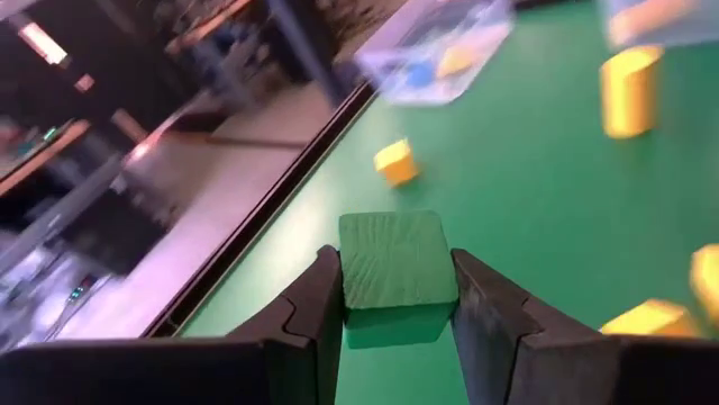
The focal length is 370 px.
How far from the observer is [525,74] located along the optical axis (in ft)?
1.381

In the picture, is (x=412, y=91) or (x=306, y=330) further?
(x=412, y=91)

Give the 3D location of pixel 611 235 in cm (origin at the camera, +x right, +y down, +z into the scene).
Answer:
(17.2, 2.0, 24.8)

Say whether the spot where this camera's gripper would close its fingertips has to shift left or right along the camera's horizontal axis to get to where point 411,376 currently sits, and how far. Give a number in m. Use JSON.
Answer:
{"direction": "right", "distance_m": 0.024}

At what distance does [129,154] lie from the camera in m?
3.487

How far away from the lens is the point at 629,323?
19.6cm

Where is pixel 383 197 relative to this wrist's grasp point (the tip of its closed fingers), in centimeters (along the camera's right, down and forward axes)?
(1.3, -2.8, 28.4)

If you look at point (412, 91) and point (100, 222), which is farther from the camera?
point (100, 222)

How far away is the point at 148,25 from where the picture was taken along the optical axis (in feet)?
11.454

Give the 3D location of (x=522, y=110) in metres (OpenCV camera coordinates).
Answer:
(0.169, -0.100, 0.380)

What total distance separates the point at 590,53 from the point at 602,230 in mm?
239

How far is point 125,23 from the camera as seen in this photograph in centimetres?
335.8

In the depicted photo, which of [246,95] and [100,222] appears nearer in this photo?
[100,222]

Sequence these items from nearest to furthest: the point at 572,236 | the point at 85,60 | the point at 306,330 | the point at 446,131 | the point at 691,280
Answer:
1. the point at 306,330
2. the point at 691,280
3. the point at 572,236
4. the point at 446,131
5. the point at 85,60

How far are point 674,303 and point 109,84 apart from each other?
4.185 meters

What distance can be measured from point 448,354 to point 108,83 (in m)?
4.096

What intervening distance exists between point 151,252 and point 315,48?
5.975ft

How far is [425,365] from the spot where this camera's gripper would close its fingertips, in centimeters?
17.0

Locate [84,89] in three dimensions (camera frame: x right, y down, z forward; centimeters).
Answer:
(-247.0, -103.9, 320.8)

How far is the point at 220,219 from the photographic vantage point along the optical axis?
2425mm

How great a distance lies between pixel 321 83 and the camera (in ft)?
6.966

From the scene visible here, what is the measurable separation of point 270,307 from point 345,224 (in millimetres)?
40

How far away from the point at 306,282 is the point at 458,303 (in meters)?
0.038

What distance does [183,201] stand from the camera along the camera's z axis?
289.7 cm

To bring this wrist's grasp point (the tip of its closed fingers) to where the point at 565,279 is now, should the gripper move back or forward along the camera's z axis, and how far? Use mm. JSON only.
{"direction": "forward", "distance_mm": 134}

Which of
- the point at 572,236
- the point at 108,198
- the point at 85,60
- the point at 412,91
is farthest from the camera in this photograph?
the point at 85,60

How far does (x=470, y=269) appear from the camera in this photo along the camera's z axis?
0.297ft
